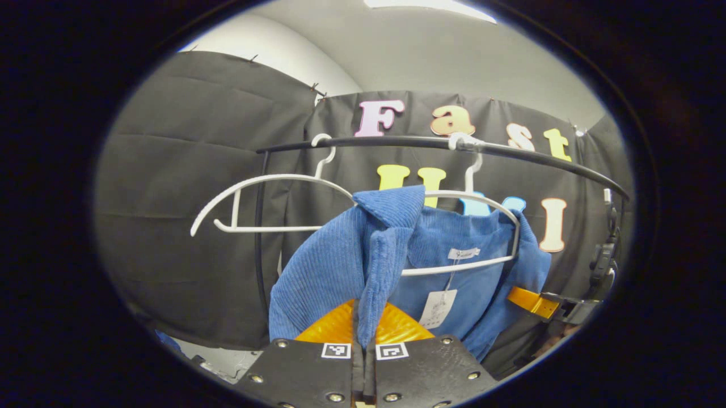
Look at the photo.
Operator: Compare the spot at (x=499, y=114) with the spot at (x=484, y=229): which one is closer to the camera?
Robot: Comparing how far the spot at (x=499, y=114) and the spot at (x=484, y=229) are from the camera, the nearer is the spot at (x=484, y=229).
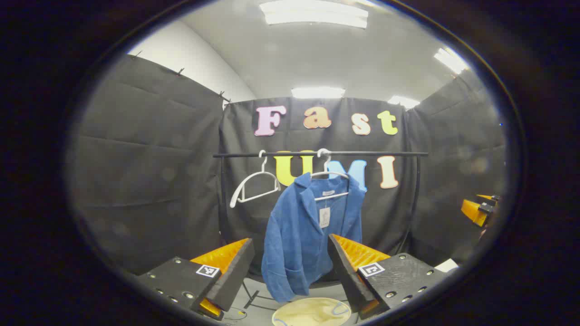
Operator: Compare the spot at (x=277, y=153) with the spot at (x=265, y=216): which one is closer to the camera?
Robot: Comparing how far the spot at (x=277, y=153) and the spot at (x=265, y=216) are from the camera, the nearer is the spot at (x=277, y=153).
